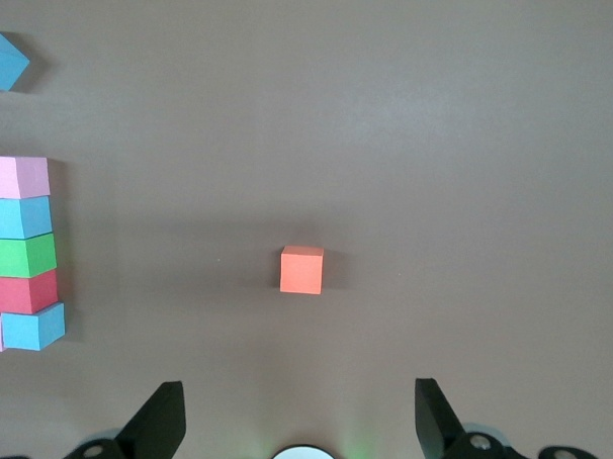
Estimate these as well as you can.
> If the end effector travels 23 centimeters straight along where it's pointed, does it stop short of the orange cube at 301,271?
yes
